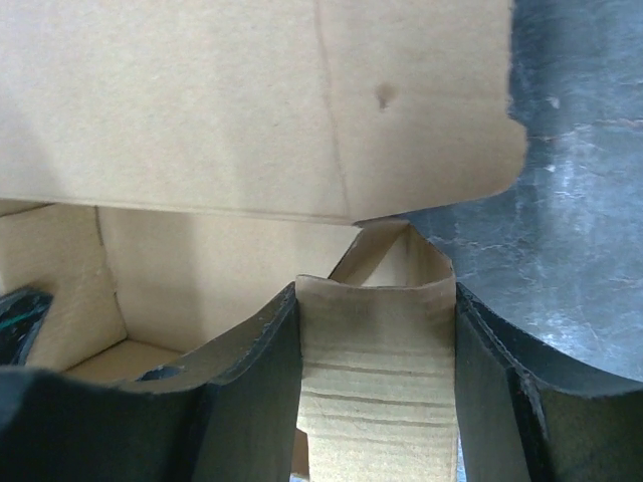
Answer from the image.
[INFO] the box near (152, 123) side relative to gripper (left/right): Left
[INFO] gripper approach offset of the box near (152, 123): 37 mm
